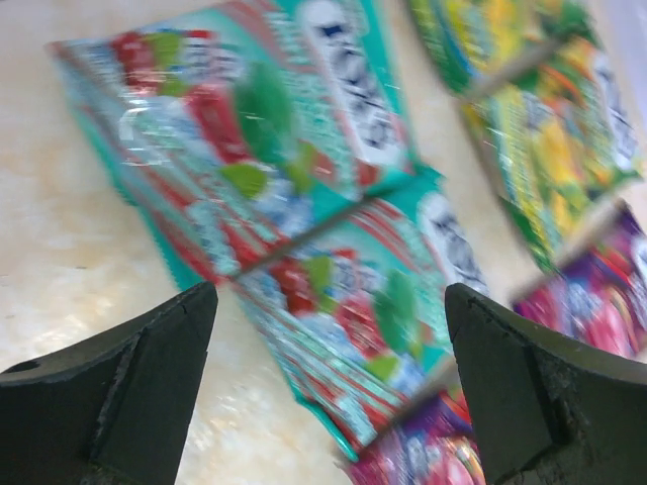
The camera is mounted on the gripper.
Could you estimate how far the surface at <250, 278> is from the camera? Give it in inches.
8.5 in
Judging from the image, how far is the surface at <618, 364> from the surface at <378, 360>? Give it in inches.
6.7 in
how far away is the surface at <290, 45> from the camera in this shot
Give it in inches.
8.2 in
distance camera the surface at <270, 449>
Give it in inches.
9.5 in
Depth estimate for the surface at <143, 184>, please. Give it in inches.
7.8 in
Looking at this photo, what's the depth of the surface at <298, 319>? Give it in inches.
8.5 in
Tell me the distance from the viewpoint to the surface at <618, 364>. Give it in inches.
2.9 in
